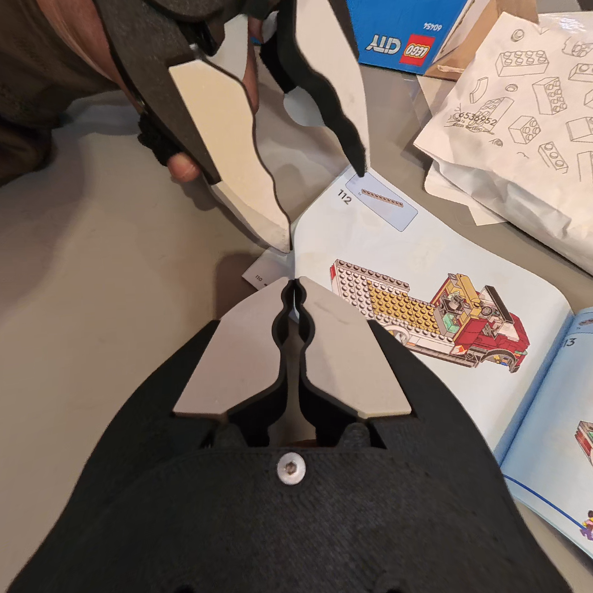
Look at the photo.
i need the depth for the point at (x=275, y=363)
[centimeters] Depth: 7.8 cm.
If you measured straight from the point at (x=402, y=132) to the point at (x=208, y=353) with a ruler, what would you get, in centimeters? I'd say 23.0 cm.
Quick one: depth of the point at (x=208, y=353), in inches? I'd say 3.2 in.
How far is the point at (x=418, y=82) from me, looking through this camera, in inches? I'd estimate 8.7 in.
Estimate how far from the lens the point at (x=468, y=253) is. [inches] It's roughly 7.0 in from the lens.
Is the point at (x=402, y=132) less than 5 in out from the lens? No
